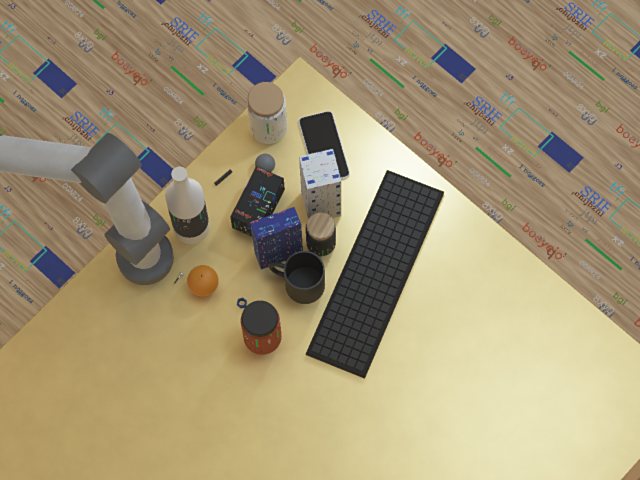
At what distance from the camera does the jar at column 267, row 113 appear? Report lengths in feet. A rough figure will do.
13

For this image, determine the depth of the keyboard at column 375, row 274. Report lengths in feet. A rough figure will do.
13

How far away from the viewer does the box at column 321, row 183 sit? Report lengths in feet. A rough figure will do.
12

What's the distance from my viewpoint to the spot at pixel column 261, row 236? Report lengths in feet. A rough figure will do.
12

